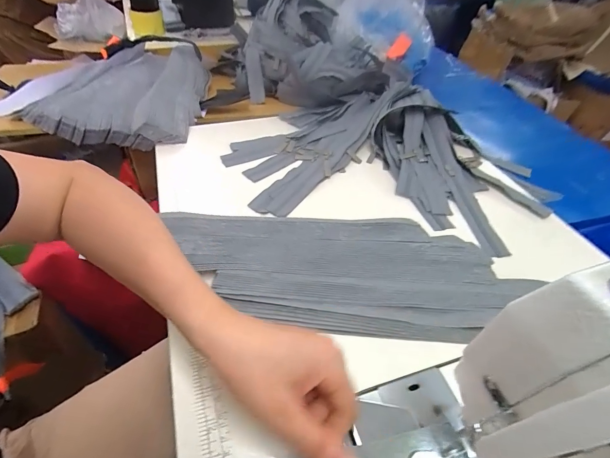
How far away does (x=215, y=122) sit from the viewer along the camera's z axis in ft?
1.914

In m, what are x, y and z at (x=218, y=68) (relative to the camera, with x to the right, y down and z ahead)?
(-0.207, -0.385, 0.764)

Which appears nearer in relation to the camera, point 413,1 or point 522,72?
point 413,1

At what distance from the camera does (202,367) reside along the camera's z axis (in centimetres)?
28.9

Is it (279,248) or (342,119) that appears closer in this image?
(279,248)

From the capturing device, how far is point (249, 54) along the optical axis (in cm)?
66.6

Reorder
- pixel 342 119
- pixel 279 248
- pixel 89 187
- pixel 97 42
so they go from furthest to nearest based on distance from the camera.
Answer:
pixel 97 42, pixel 342 119, pixel 279 248, pixel 89 187

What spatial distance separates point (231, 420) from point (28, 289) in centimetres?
49.1

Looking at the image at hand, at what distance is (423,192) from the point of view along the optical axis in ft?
1.581

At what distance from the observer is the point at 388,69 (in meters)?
0.673

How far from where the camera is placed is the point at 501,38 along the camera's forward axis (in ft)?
6.075

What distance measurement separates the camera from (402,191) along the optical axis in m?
0.483

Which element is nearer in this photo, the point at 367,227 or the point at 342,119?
the point at 367,227

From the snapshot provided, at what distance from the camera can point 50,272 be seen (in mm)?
542

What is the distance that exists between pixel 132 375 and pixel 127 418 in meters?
0.053

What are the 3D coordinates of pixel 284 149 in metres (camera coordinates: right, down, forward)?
(-0.034, -0.130, 0.529)

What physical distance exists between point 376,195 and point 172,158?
32.8 centimetres

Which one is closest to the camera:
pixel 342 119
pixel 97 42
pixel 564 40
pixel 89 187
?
pixel 89 187

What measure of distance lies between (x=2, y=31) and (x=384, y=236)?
1.365 m

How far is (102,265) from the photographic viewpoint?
11.00 inches

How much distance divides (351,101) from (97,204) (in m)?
0.519

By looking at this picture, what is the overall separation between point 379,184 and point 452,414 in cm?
31.3

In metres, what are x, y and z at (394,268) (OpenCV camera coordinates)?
(0.098, 0.044, 0.365)
